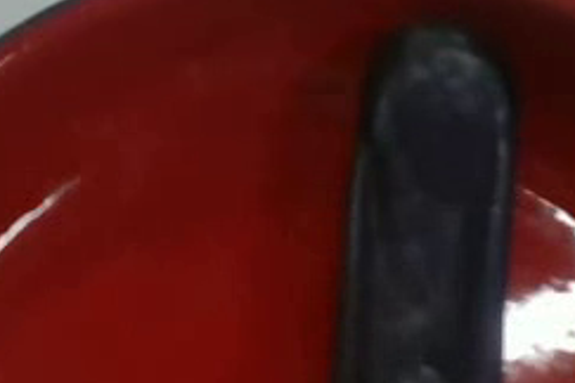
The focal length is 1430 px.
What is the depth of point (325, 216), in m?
0.351
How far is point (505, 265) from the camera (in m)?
0.309
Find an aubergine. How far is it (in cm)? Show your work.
Position in the image: (417, 348)
Opposite edges: (336, 355), (502, 365)
Span in pixels = √((502 − 336)² + (365 − 355)²) = 166 px
Real span ≈ 3.5 cm
Distance from the camera = focal length × real span ÷ span in pixels = 1430 × 3.5 ÷ 166 = 30.2 cm
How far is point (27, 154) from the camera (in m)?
0.360
